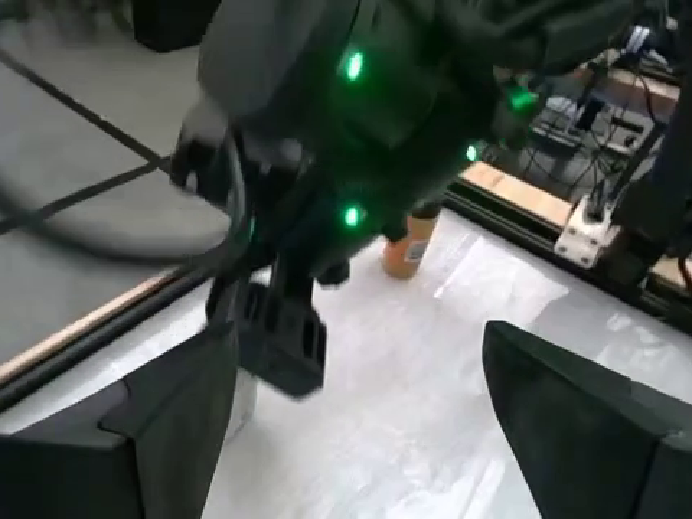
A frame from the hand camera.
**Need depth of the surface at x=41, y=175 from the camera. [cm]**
Roughly 197.8 cm from the viewpoint.

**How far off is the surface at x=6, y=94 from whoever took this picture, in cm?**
242.7 cm.

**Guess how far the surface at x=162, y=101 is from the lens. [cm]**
I'd estimate 268.5 cm.

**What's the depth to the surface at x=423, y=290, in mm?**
560 mm, roughly.

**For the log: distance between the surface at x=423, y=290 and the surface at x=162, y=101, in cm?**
roughly 260.9 cm

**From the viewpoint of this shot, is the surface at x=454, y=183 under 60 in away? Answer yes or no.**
Yes

